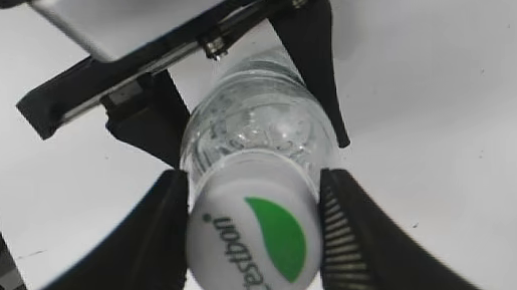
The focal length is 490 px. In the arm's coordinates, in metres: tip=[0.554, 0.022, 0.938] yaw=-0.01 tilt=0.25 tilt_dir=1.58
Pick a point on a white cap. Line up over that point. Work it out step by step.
White cap: at (254, 249)
Spot straight below the gripper: (255, 206)
Error right in the picture: about -0.001 m
Error up in the picture: about -0.002 m
Picture right, in the arm's axes = (cos(yaw), sin(yaw)) = (cos(-0.01), sin(-0.01)) = (1.000, -0.010)
Picture up, in the arm's axes = (-sin(yaw), cos(yaw)) = (0.010, 1.000)
Move = error right * picture right + error up * picture up = -0.001 * (1.000, -0.010) + (-0.002) * (0.010, 1.000) = (-0.001, -0.002) m
Goal = tip + move = (0.554, 0.022) + (-0.001, -0.002) = (0.553, 0.020) m
Length of the move = sqrt((-0.001)^2 + (-0.002)^2) = 0.002 m
Already lined up (within 0.02 m)? 0.002 < 0.02, so yes
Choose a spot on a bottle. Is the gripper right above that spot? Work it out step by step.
Bottle: at (250, 122)
Spot straight below the gripper: (255, 206)
Error right in the picture: about -0.001 m
Error up in the picture: about 0.012 m
Picture right, in the arm's axes = (cos(yaw), sin(yaw)) = (cos(-0.01), sin(-0.01)) = (1.000, -0.010)
Picture up, in the arm's axes = (-sin(yaw), cos(yaw)) = (0.010, 1.000)
Move = error right * picture right + error up * picture up = -0.001 * (1.000, -0.010) + 0.012 * (0.010, 1.000) = (-0.001, 0.012) m
Goal = tip + move = (0.554, 0.022) + (-0.001, 0.012) = (0.553, 0.034) m
Length of the move = sqrt((-0.001)^2 + 0.012^2) = 0.012 m
Lined up (within 0.02 m)? 0.012 < 0.02, so yes
